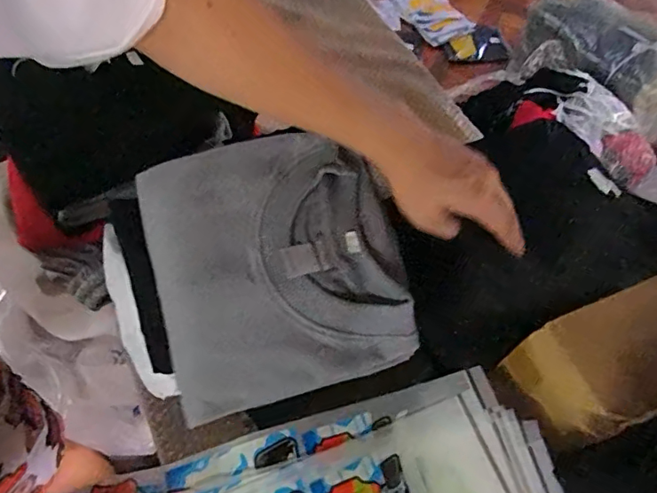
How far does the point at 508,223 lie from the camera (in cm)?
43.5

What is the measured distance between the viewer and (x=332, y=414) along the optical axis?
52.2 cm

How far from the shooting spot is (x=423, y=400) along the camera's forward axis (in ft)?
1.688

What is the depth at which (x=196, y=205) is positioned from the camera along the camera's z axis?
1.373 ft

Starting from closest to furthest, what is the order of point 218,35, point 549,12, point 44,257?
1. point 218,35
2. point 44,257
3. point 549,12

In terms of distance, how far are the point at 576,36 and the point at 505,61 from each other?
385 mm

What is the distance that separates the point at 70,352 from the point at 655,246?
0.910 metres

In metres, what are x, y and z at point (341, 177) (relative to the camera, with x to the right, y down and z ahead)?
(0.011, -0.059, 0.439)

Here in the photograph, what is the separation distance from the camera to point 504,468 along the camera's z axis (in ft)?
1.528

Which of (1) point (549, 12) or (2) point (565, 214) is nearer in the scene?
(2) point (565, 214)

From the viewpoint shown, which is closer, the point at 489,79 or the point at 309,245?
the point at 309,245

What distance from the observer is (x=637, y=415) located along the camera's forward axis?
1.324 feet

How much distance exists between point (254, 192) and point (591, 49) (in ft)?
5.132

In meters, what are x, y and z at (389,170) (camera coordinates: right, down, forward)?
(0.049, -0.062, 0.414)

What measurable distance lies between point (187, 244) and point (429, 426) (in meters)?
0.294

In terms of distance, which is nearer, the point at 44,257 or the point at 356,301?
the point at 356,301

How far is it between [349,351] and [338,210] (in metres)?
0.116

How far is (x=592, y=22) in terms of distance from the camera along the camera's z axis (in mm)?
1589

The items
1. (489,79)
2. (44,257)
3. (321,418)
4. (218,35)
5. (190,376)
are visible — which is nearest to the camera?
(218,35)

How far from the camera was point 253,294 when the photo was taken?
391mm

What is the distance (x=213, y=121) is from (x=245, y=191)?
184 mm

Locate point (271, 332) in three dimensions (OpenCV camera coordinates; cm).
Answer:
(-4.3, 6.6, 38.6)

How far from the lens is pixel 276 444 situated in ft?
1.626
